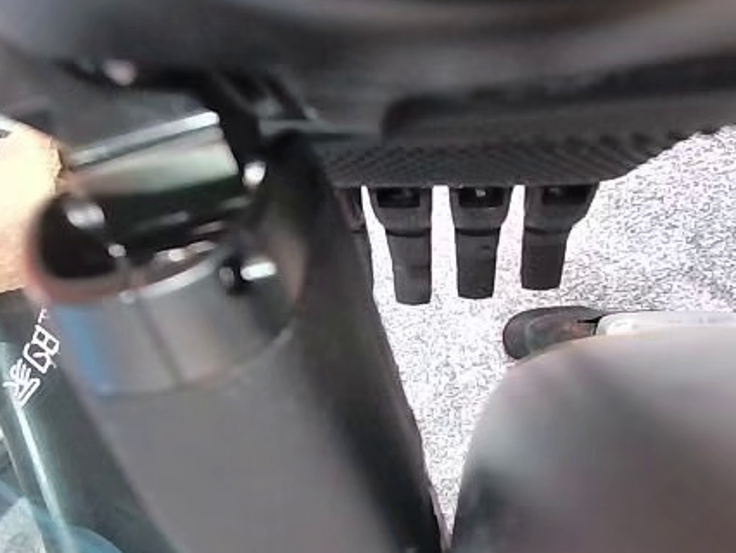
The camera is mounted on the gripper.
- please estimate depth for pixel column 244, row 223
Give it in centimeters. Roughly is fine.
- ~6 centimeters
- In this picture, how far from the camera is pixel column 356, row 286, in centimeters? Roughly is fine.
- ~7 centimeters
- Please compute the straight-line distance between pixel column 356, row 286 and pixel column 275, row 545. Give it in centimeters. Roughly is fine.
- ~4 centimeters
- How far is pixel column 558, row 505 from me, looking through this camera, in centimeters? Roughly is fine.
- ~8 centimeters
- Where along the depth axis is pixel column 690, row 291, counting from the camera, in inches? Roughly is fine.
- ~21 inches
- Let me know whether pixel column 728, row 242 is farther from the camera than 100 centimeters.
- no
